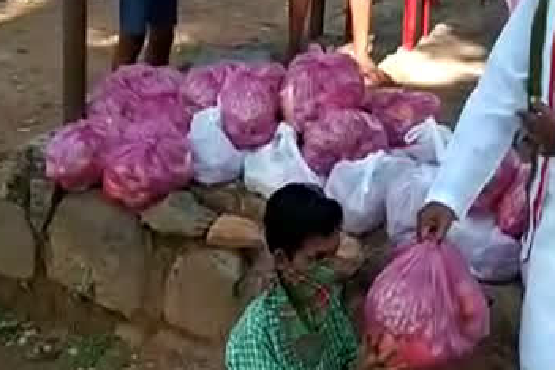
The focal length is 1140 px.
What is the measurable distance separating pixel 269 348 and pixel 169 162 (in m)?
1.14

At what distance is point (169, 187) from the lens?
141 inches

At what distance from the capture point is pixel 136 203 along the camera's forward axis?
11.8 ft

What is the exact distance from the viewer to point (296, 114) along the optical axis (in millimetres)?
3618

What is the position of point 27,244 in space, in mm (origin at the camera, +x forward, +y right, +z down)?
(3857, -817, 195)

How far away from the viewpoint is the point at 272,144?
356 centimetres

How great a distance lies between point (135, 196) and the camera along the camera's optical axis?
357cm

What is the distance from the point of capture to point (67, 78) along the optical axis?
13.5 feet

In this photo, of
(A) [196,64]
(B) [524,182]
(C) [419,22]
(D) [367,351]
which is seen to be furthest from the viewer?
(C) [419,22]

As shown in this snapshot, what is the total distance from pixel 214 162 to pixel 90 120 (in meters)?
0.46

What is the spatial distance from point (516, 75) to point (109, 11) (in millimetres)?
6019

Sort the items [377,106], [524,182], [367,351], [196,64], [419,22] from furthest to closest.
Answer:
1. [419,22]
2. [196,64]
3. [377,106]
4. [524,182]
5. [367,351]

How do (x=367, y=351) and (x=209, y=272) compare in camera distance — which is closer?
(x=367, y=351)

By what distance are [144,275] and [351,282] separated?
2.60 ft

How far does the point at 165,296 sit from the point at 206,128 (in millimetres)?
539

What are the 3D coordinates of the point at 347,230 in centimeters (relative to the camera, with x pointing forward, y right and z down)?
(331, 20, 13)

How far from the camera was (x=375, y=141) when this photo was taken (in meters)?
3.52

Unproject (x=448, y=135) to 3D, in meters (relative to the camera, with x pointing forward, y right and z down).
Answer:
(3.56, 0.54, -0.16)

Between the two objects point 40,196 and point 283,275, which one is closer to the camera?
point 283,275

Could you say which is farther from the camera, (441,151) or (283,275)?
(441,151)

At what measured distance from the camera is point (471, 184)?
2.48 meters

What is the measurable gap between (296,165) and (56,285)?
95cm

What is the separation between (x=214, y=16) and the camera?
319 inches
